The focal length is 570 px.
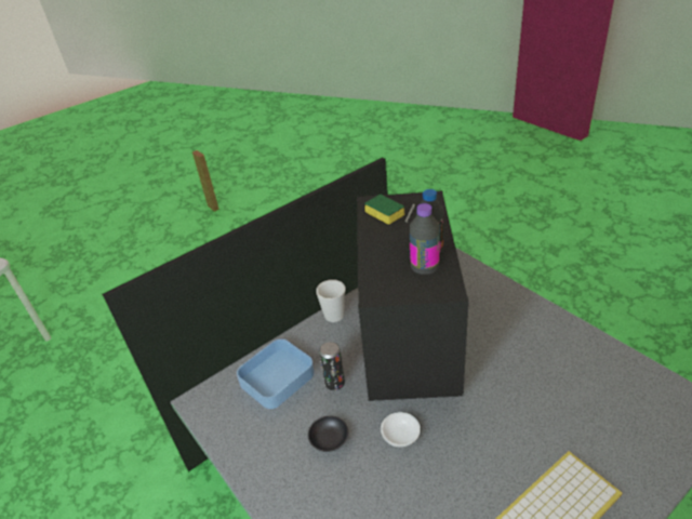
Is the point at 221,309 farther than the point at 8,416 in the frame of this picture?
No

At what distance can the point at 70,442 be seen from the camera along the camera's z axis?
7.289 feet

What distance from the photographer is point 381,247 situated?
139.2cm

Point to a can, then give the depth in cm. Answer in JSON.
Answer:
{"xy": [332, 366], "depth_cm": 140.1}

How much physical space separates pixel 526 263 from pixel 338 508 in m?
1.897

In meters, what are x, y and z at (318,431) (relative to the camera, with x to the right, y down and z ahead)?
(-0.066, 0.415, 1.366)

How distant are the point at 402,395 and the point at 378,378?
87 mm

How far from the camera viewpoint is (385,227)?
1.454 meters

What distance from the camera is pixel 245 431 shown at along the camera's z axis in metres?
1.392

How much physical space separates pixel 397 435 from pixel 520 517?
31.9 centimetres

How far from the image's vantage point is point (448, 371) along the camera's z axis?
1.356 metres

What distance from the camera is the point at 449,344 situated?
1.298 m

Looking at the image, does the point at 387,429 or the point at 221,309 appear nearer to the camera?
the point at 387,429

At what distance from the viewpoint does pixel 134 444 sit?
2186 mm

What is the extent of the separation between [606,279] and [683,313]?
13.66 inches

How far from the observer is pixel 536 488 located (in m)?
1.194

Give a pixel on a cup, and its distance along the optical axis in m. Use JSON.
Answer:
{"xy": [335, 305], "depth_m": 1.611}

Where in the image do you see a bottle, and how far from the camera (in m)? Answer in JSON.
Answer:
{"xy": [424, 241], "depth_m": 1.239}

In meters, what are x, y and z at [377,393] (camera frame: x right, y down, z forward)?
(0.080, 0.331, 1.409)

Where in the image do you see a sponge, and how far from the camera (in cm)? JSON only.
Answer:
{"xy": [384, 209], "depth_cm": 146.8}
